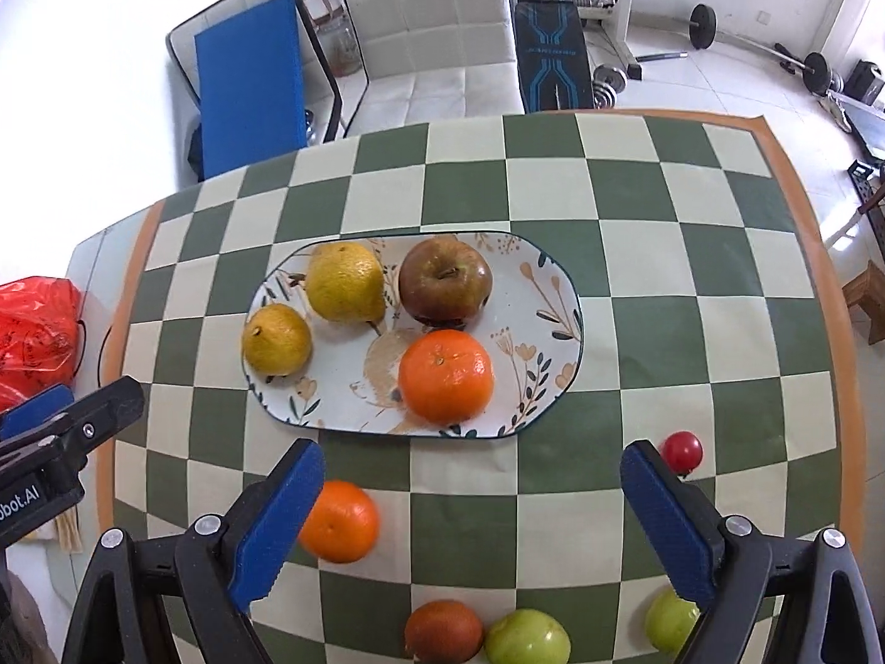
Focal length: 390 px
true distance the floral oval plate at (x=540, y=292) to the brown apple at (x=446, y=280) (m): 0.079
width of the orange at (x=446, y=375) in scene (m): 0.060
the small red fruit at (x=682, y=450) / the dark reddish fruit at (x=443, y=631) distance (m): 0.203
